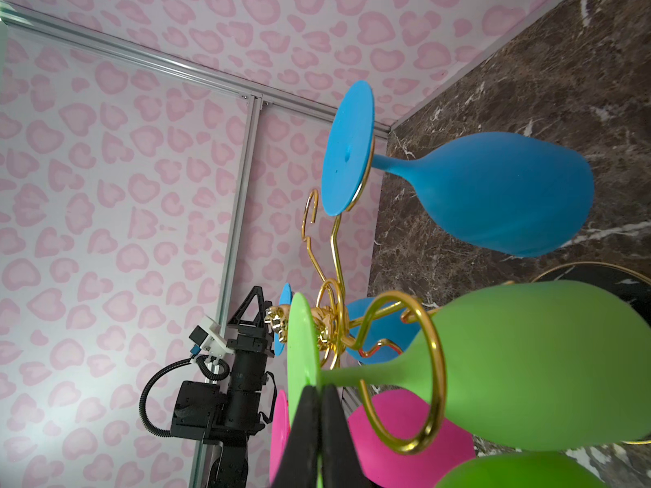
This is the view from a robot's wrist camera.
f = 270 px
extra depth of the spot at (467,94) over the spot at (571,128): 18.0 centimetres
estimated depth of the spot at (114,282): 66.7 centimetres
distance the spot at (114,282) to the spot at (359,140): 76.4 centimetres
the spot at (111,45) range from camera: 63.6 centimetres
additional distance the spot at (117,50) beyond the spot at (495,114): 19.0 centimetres
estimated 3D distance, the spot at (111,45) to the spot at (117,50): 1.5 centimetres
the spot at (467,94) to the spot at (495,114) straight line: 9.6 centimetres
